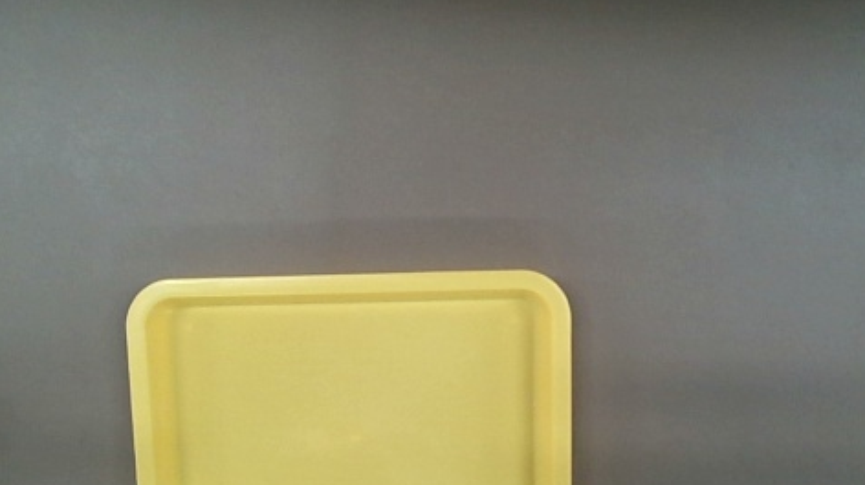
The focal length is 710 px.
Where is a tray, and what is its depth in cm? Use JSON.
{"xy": [354, 440], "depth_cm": 56.5}
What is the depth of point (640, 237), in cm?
54.8
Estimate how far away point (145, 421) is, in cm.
53.6
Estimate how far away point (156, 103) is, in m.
0.542
